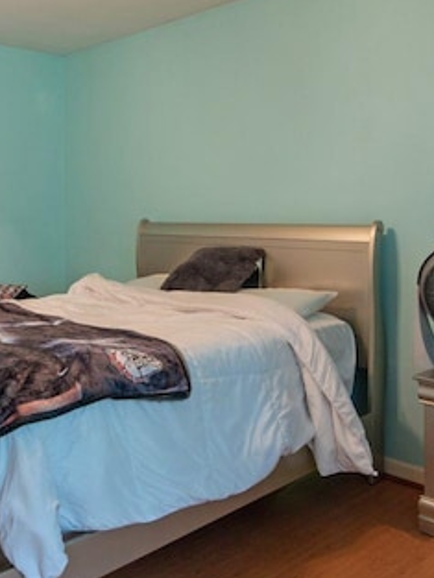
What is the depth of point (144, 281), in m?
3.686
